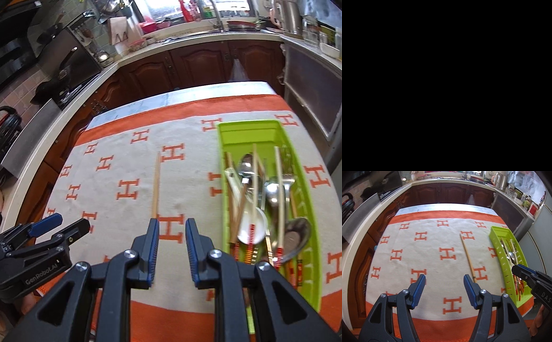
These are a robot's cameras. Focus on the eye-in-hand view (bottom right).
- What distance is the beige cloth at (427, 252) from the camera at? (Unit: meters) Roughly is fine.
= 0.25
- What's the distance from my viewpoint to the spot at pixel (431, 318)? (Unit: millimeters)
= 151
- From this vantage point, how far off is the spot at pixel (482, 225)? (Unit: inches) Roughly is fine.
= 13
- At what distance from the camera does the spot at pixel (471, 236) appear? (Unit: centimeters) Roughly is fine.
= 29
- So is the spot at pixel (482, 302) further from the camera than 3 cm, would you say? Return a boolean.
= True
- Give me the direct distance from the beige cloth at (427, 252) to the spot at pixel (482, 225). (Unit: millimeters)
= 275
